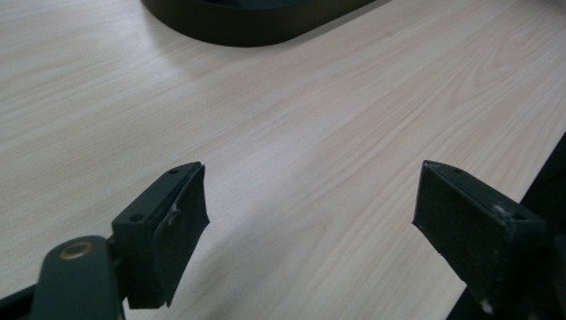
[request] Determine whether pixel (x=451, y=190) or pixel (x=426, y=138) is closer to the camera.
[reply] pixel (x=451, y=190)
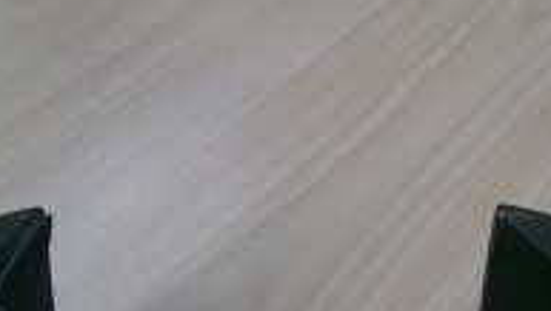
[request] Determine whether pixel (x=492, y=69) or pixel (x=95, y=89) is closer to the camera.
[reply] pixel (x=95, y=89)
